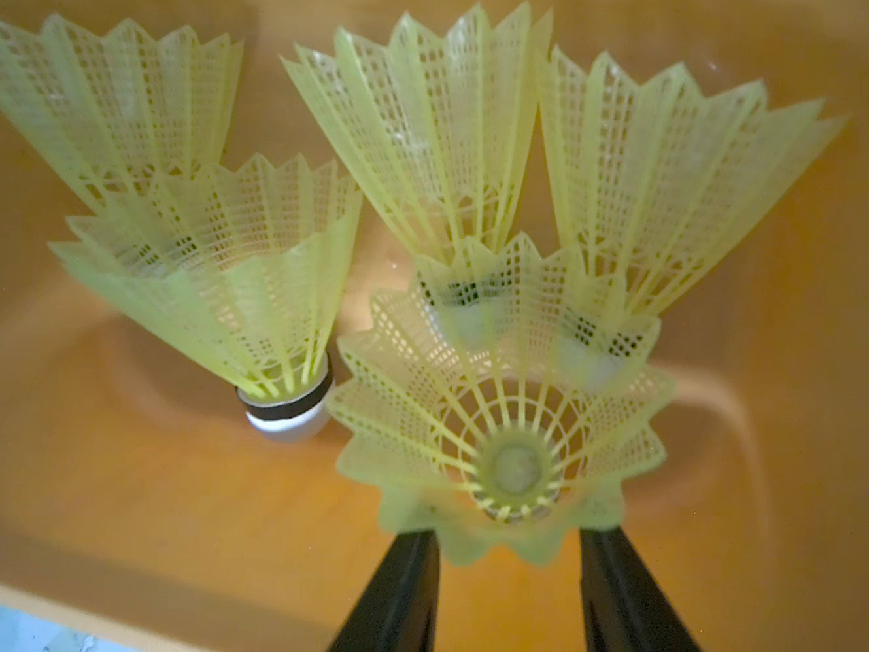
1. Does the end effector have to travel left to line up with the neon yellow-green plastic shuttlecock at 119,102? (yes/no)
yes
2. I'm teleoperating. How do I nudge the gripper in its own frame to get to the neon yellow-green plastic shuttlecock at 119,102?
3.9 inches left, 2.9 inches up and 2.2 inches forward
